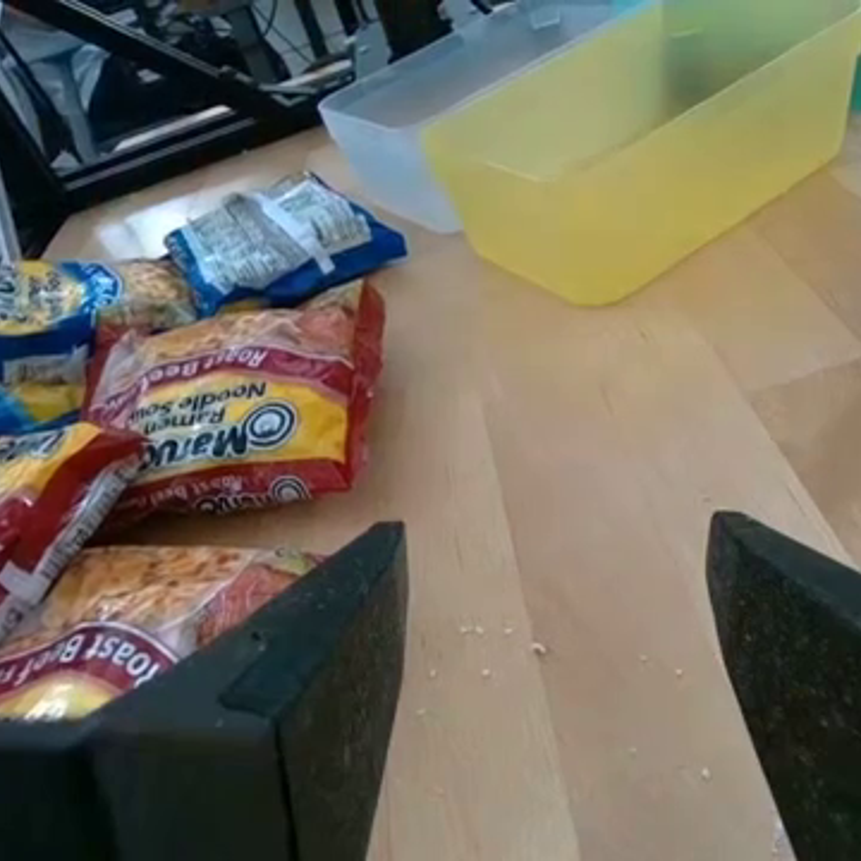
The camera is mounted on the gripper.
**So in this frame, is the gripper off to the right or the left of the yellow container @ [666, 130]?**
Left.

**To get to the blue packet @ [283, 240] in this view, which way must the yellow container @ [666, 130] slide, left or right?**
Left.

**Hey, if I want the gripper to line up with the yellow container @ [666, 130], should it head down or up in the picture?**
Up.

